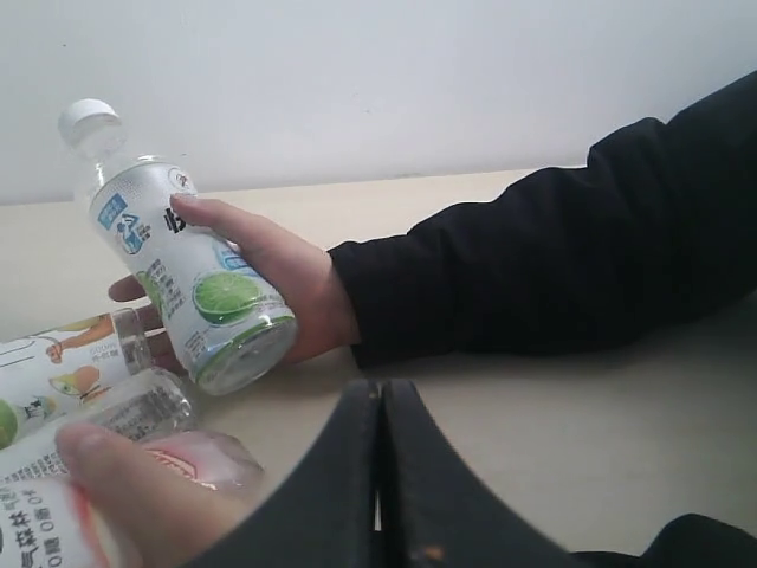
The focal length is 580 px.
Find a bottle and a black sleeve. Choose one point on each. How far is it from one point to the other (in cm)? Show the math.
Bottle: at (230, 324), depth ≈ 28.3 cm
Black sleeve: at (589, 257), depth ≈ 34.2 cm
Offset across the image ≈ 19.8 cm
Depth offset = 34.2 - 28.3 = 5.9 cm
Total distance = √(offset across the image² + depth offset²) = √(19.8² + 5.9²) = 20.7 cm
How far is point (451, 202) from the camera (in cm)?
63.3
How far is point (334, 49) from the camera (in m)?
0.61
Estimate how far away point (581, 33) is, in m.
0.65
